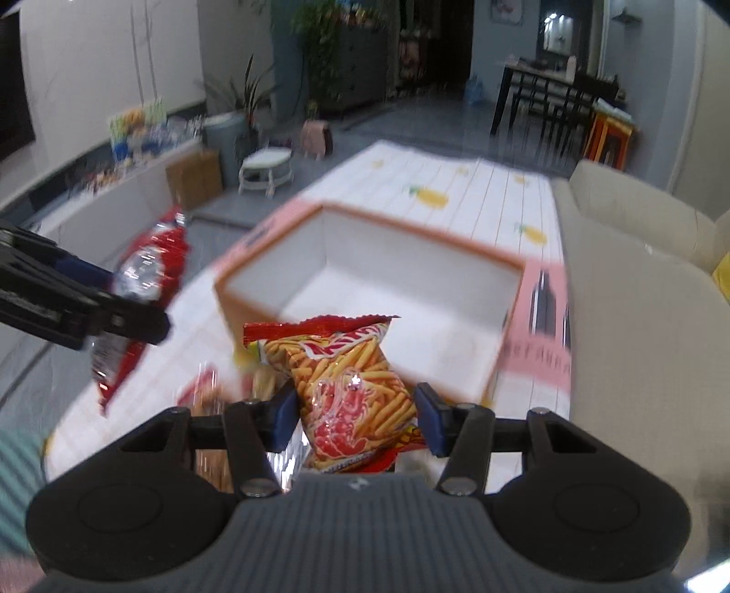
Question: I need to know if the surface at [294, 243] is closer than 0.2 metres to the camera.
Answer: No.

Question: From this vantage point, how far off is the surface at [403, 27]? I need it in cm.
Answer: 394.7 centimetres.

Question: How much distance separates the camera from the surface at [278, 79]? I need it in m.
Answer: 2.268 metres.

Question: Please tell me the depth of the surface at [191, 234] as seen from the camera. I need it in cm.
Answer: 140.0 centimetres.

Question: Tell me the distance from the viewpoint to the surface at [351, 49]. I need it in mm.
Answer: 2525 millimetres.

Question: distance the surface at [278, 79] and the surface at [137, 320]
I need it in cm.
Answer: 289.9 centimetres.

